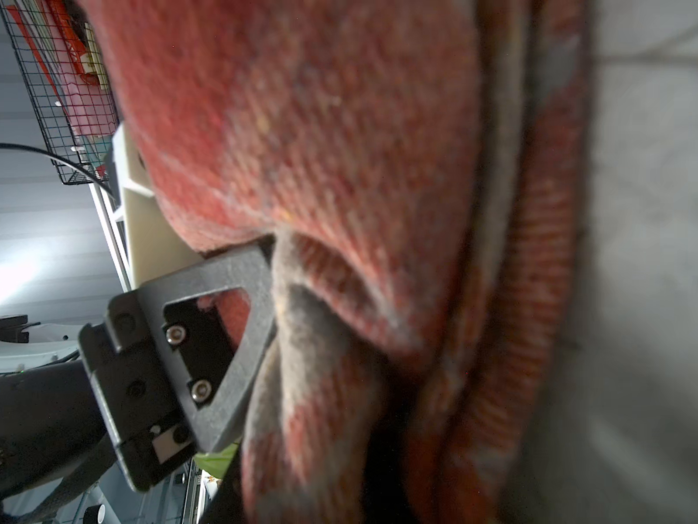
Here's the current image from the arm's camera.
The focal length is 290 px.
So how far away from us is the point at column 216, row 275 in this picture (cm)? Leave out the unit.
9.1
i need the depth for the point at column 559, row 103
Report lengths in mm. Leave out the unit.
46
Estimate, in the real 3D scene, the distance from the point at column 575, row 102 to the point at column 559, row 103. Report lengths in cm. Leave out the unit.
0.2
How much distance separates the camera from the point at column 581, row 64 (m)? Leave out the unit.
0.044
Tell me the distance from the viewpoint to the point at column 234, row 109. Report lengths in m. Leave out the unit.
0.047
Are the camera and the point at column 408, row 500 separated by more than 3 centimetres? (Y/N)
Y
